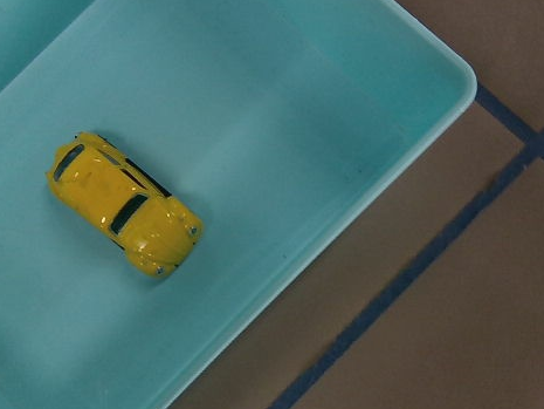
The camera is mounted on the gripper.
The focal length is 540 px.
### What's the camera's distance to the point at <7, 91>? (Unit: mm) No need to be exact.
About 370mm

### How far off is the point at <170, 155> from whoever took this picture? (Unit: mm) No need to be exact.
About 356mm

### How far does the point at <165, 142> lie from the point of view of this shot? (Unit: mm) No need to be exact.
About 358mm

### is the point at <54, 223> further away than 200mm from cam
Yep

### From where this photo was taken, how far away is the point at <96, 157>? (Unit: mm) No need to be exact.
About 322mm

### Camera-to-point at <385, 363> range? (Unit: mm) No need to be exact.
About 333mm

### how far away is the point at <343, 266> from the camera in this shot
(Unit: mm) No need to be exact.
About 342mm

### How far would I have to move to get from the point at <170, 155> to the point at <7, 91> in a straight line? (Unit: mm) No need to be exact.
About 123mm

